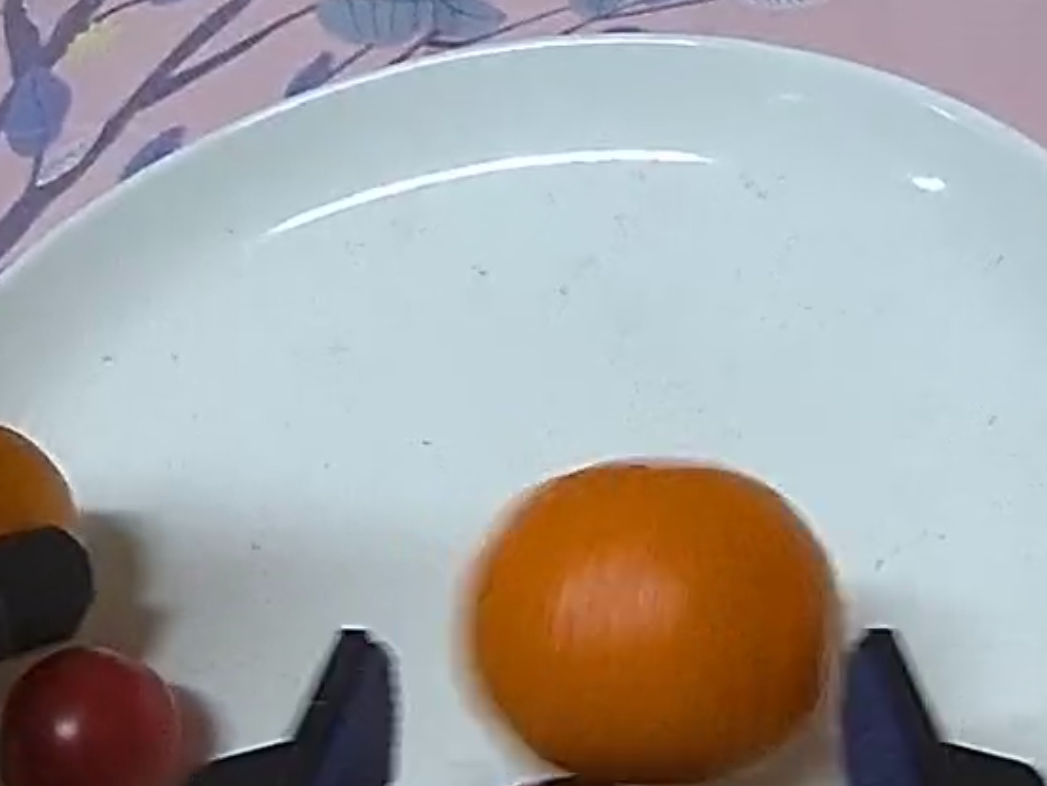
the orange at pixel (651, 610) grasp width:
4.3 centimetres.
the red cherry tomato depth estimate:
15.3 centimetres.
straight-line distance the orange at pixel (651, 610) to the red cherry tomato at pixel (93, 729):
8.9 centimetres.
